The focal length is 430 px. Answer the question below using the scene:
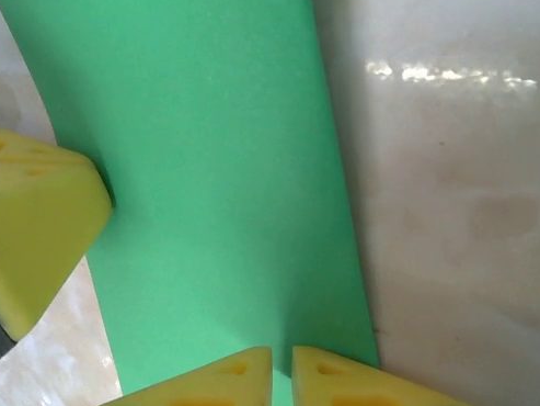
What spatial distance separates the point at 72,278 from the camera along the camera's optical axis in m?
0.144

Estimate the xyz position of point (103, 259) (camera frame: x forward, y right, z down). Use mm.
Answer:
(128, -49, 17)

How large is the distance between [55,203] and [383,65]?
0.248 ft

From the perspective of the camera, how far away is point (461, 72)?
0.194 feet

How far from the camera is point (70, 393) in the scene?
0.172 meters

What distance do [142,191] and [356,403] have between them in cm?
6.8

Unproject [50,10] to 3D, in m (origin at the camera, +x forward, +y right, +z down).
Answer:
(0.108, -0.055, -0.048)

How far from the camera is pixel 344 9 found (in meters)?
0.066

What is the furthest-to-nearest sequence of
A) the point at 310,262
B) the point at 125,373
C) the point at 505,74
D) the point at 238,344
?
the point at 125,373 > the point at 238,344 > the point at 310,262 > the point at 505,74

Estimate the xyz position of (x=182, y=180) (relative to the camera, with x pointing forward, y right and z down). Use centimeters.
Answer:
(9.7, -1.9, -0.5)

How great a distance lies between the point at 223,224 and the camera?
0.093 meters

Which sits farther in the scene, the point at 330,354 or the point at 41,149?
the point at 41,149

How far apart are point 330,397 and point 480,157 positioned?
0.142 ft

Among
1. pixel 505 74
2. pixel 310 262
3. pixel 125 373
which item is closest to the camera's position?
pixel 505 74

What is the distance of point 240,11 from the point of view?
2.92 inches

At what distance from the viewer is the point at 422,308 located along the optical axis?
0.237 ft

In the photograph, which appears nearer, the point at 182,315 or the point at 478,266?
the point at 478,266

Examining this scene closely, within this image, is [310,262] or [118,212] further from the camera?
[118,212]

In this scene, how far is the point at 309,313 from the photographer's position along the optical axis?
0.279 feet

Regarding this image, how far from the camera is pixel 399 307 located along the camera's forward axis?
0.246 feet

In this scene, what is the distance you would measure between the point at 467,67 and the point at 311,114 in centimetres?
2.5

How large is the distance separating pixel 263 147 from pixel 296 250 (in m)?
0.021
